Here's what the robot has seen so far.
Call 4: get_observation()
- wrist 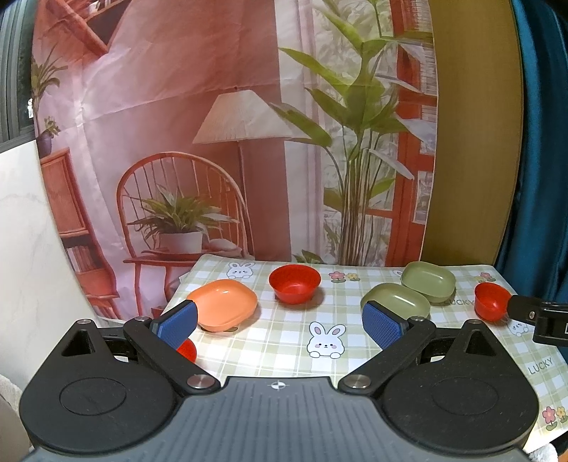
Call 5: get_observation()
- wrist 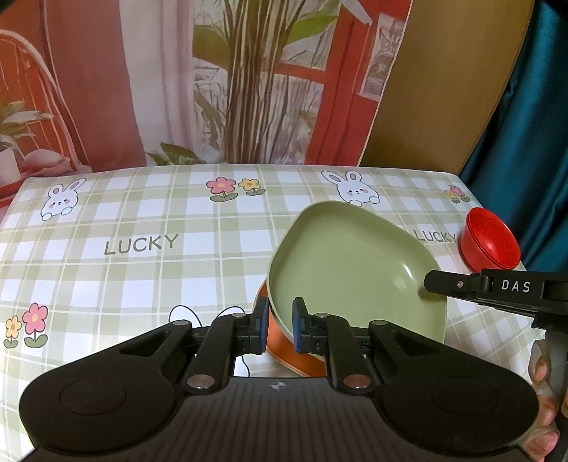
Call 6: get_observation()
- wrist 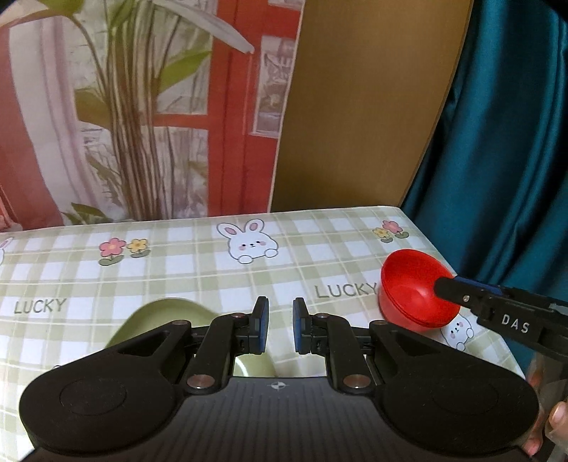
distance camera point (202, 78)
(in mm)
Approx. 286 millimetres.
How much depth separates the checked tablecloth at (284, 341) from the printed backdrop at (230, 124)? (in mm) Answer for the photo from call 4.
Approx. 93 millimetres.
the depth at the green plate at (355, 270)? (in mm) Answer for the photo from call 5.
Approx. 212 millimetres.
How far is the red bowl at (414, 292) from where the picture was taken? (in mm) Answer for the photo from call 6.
Approx. 338 millimetres.
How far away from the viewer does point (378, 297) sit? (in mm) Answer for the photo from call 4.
Approx. 570 millimetres.
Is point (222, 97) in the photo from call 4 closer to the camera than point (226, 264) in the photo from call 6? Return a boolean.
False
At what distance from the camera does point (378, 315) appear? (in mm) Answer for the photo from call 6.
Approx. 319 millimetres.
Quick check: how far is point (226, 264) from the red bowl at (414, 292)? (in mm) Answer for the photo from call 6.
Approx. 265 millimetres.
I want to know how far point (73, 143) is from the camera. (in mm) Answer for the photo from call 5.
Approx. 329 millimetres.
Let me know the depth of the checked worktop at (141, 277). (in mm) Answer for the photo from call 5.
Approx. 256 millimetres.
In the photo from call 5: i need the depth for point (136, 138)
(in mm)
Approx. 368 millimetres.
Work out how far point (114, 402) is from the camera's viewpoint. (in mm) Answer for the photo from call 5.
Approx. 44 millimetres.
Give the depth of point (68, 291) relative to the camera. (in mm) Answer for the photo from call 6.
Approx. 260 millimetres.
